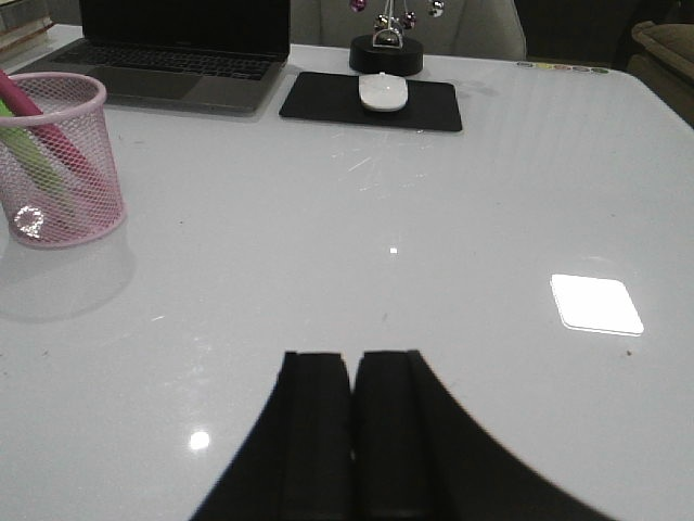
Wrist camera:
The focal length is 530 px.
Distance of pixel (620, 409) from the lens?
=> About 29.5 cm from the camera.
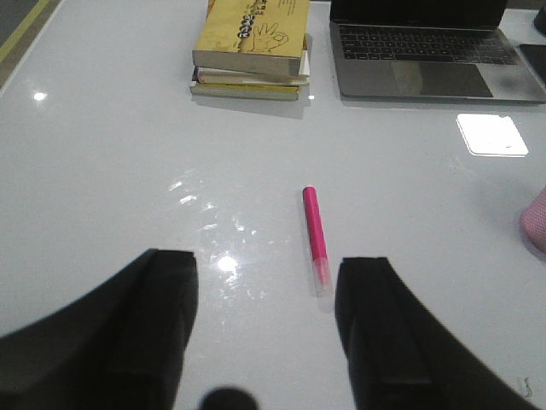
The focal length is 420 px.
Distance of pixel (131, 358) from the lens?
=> About 7.8 cm from the camera.
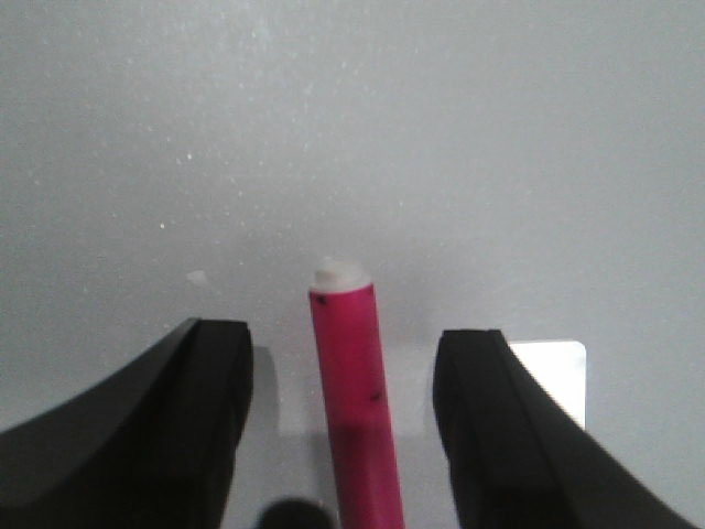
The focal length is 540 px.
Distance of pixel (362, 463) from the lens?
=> About 12.9 cm from the camera.
